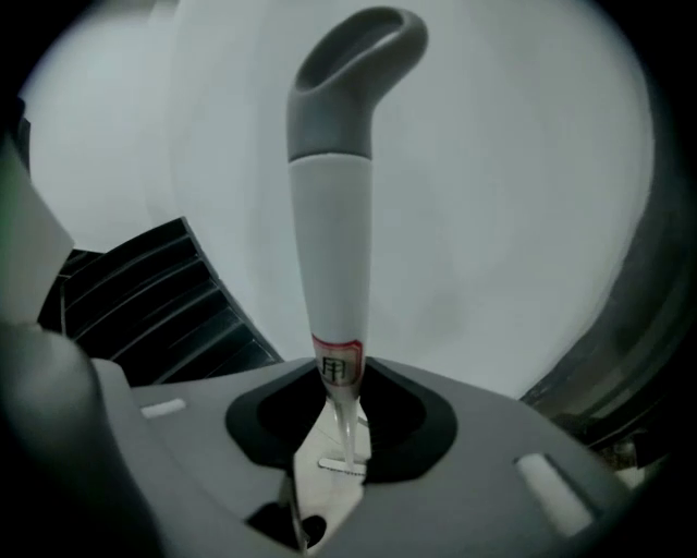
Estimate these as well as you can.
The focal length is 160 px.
Estimate the true distance between the upright broom located at (332, 251) and the surface at (425, 137).
A) 306 mm
B) 179 mm
C) 524 mm
D) 105 mm
Answer:
B
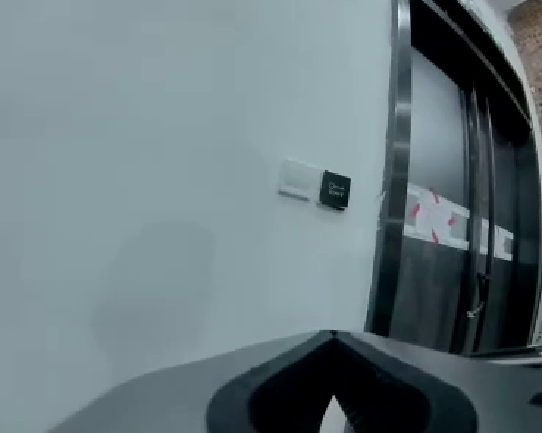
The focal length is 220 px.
Estimate the true distance between the small call panel located at (335, 188) and the point located at (332, 339).
A) 1609 mm
B) 489 mm
C) 887 mm
D) 2919 mm
Answer:
B
